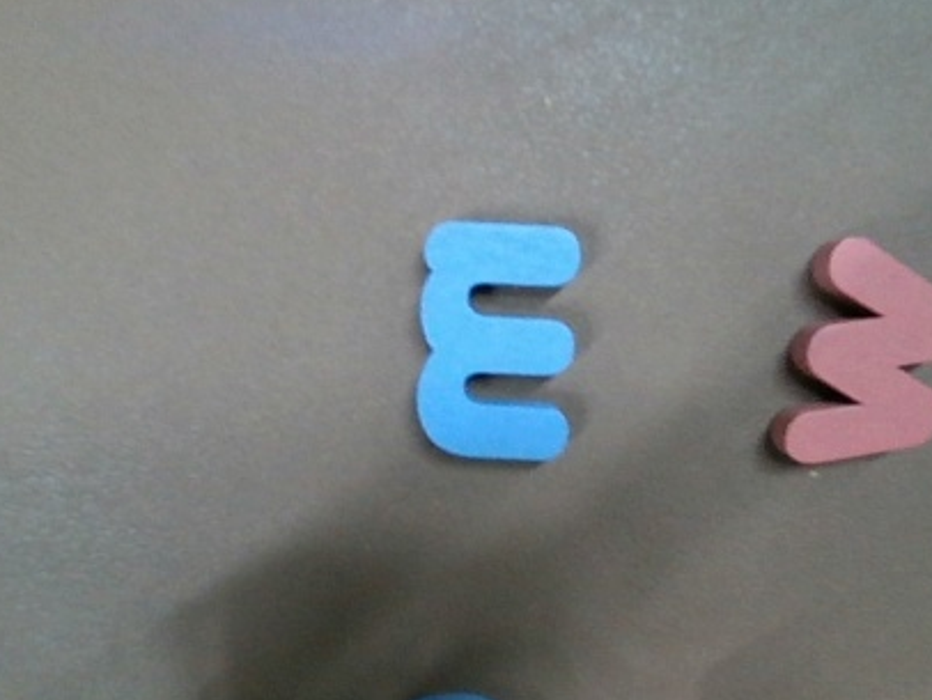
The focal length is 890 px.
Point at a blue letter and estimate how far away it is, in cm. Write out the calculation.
Pixel: (469, 253)
Endpoints: (425, 337), (572, 345)
Size in the image = √((572 - 425)² + (345 - 337)²) = 147 px
Real size ≈ 2.3 cm
Distance = focal length × real size / size in the image = 890 × 2.3 / 147 = 13.9 cm
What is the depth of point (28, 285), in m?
0.14
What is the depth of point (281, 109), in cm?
14.1
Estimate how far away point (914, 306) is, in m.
0.14
